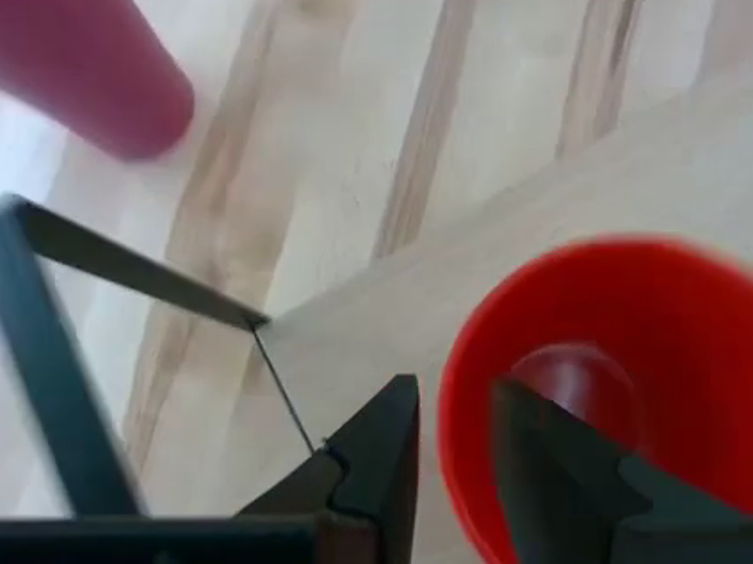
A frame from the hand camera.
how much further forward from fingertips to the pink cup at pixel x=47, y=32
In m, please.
About 0.123 m, forward only.
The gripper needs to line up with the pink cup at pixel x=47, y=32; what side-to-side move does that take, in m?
I'd say 0.135 m to the left.
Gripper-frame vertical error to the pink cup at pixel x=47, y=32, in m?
It's 0.075 m up.
